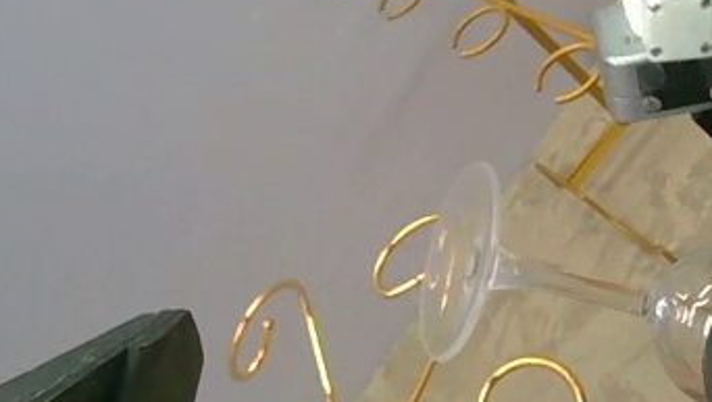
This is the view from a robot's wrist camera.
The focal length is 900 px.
<question>What depth does the camera see the spot at pixel (280, 248) at? A rough figure will do. Answer in a sentence.</question>
<answer>The camera's distance to the spot at pixel (280, 248) comes out to 76 centimetres.</answer>
<question>What's the range from the camera to the spot at pixel (542, 213)? A rough figure will do. Answer in a sentence.</question>
<answer>From where the picture was taken, the spot at pixel (542, 213) is about 80 centimetres away.</answer>
<question>I wonder if the spot at pixel (277, 248) is further away from the camera than the spot at pixel (73, 84). Answer yes or no.</question>
<answer>Yes.</answer>
<question>Tell me the distance from the viewpoint to the spot at pixel (402, 5). A rough figure will do. Answer in a sentence.</question>
<answer>Seen from the camera, the spot at pixel (402, 5) lies at a depth of 74 centimetres.</answer>
